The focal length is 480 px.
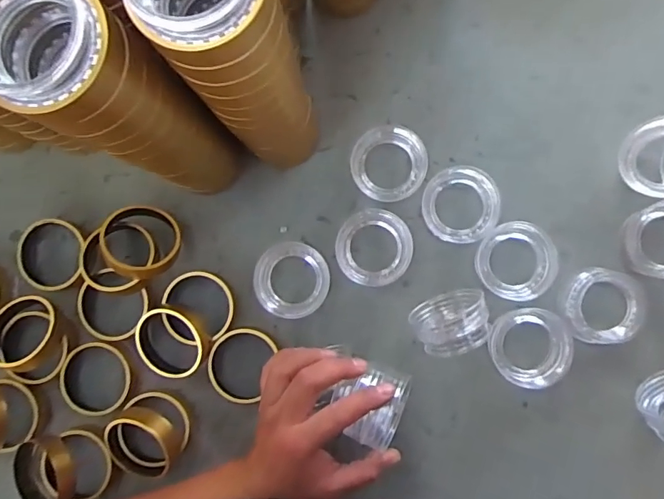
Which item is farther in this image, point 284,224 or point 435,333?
point 284,224

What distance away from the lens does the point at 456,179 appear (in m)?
0.445

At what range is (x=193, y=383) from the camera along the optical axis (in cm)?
46.5

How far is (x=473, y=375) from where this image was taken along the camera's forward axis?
45.5 centimetres

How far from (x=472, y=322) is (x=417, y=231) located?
99 mm

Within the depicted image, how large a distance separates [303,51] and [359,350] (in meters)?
0.297

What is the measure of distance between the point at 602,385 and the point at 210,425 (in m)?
0.371

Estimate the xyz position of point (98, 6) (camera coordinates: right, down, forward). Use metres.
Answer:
(-0.109, -0.113, 0.223)

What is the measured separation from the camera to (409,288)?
46.0 centimetres

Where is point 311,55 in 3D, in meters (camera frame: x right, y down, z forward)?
(-0.020, -0.192, 0.475)

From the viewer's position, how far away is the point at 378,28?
0.478 metres

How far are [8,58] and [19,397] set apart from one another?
14.29 inches

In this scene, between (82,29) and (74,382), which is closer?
(82,29)

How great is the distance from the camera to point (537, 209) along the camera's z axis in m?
0.459

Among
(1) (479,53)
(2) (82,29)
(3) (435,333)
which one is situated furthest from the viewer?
(1) (479,53)

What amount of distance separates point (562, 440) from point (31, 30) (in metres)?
0.514

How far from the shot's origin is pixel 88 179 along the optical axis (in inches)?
18.99

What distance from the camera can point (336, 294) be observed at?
0.457 m

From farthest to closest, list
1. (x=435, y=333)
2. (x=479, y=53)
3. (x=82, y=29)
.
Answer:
1. (x=479, y=53)
2. (x=435, y=333)
3. (x=82, y=29)

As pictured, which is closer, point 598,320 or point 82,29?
point 82,29

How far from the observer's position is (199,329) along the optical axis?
44.2 cm

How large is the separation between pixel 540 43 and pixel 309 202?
27.6 centimetres

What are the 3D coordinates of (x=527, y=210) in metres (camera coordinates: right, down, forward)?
(0.187, -0.037, 0.459)
